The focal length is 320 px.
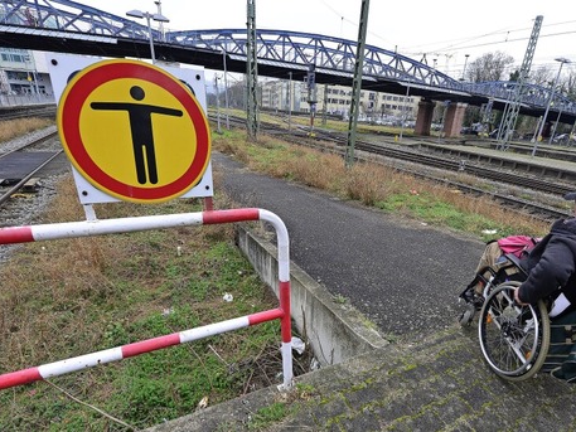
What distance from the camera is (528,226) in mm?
6111

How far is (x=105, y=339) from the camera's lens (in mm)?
3514

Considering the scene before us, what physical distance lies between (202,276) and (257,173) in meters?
6.99

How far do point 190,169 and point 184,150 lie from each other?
4.0 inches

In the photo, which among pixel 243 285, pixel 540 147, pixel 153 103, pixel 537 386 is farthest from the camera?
pixel 540 147

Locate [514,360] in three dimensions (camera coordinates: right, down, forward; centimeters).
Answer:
(178, 114, 229)

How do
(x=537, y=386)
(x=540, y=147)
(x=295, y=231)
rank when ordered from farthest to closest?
(x=540, y=147) > (x=295, y=231) > (x=537, y=386)

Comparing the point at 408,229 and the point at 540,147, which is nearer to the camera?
the point at 408,229

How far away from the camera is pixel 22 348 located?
11.2 ft

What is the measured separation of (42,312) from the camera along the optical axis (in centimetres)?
391

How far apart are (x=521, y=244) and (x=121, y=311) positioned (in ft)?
13.5

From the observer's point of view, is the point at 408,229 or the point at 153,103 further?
the point at 408,229

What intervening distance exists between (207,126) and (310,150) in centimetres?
1485

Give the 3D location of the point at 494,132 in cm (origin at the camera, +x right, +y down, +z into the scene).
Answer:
(3209, -1290, 4577)

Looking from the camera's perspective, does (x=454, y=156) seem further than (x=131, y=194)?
Yes

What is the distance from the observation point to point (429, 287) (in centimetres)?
362

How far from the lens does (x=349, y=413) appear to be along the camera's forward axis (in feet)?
6.29

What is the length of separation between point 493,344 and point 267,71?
38.1 meters

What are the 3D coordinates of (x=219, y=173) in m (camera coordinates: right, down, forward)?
(-1.98, -1.31, 10.26)

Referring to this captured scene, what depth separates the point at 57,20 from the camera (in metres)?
33.4

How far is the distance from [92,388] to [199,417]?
65.4 inches

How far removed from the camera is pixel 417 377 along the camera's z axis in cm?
217

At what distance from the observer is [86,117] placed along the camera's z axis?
1579 millimetres
